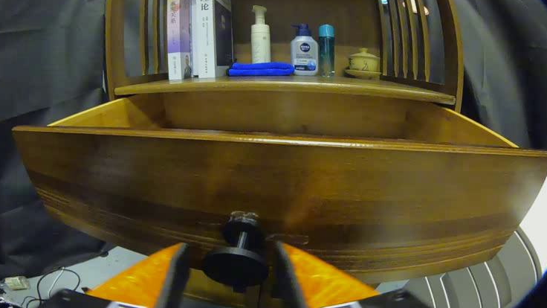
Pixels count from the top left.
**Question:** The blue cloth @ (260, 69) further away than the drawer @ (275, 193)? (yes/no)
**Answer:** yes

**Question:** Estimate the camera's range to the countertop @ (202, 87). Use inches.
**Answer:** roughly 12.2 in

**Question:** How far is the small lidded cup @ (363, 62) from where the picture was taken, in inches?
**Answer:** roughly 19.5 in

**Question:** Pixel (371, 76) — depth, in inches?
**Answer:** roughly 20.1 in

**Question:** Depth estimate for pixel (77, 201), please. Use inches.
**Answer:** roughly 7.1 in

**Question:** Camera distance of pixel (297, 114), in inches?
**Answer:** roughly 16.9 in

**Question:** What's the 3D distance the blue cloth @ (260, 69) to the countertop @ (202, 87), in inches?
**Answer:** roughly 7.8 in

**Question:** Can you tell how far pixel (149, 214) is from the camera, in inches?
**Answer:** roughly 6.6 in

